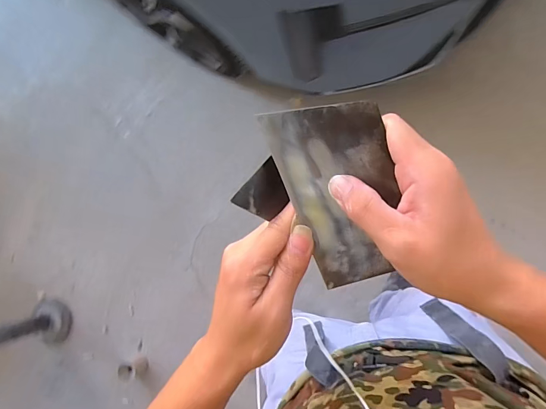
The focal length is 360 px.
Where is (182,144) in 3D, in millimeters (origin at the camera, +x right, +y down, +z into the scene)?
(-383, -252, 1531)

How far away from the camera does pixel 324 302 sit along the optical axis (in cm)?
125.2

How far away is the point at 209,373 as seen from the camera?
0.27 metres

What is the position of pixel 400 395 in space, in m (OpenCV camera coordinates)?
(0.116, 0.173, 0.328)

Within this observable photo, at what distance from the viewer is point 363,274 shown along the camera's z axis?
10.39 inches

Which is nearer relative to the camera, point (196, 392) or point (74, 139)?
point (196, 392)

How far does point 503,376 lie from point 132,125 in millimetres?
1475

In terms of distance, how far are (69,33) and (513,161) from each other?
5.982 ft

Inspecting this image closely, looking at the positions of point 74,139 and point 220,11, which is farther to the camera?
point 74,139

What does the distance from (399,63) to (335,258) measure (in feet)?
3.24

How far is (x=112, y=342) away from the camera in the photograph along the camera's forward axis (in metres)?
1.41

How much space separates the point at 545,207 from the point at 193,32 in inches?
51.15

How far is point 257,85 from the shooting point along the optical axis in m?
1.25

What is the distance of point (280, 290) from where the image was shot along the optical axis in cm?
25.2

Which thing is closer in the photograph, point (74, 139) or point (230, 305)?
point (230, 305)

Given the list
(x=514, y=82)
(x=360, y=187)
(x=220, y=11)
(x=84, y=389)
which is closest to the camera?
(x=360, y=187)

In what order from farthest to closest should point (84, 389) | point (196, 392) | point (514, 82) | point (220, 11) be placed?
1. point (84, 389)
2. point (514, 82)
3. point (220, 11)
4. point (196, 392)

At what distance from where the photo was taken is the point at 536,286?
0.22m

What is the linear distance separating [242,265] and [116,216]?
1.40 meters

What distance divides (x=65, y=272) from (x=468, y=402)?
1525mm

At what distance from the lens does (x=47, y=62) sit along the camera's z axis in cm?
154.5

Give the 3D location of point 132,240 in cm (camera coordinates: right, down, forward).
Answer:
(-57.9, 14.9, 149.9)

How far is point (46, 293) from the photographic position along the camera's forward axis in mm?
1431
